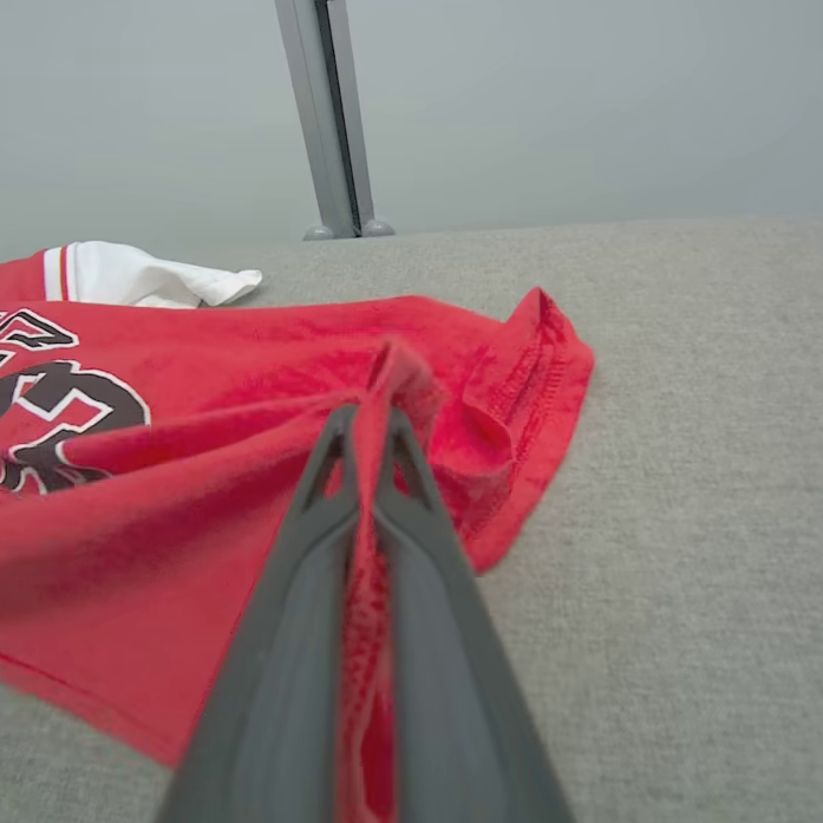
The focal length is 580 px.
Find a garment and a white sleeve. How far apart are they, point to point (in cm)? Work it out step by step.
Garment: pixel (27, 452), depth ~ 20.1 cm
White sleeve: pixel (100, 272), depth ~ 31.2 cm
Gap in the image plane ~ 9.0 cm
Depth gap = 31.2 - 20.1 = 11.1 cm
Distance = sqrt(gap in the image plane**2 + depth gap**2) = sqrt(9.0**2 + 11.1**2) = 14.3 cm
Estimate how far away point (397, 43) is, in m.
0.550
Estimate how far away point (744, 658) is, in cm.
15.0
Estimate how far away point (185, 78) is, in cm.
59.7
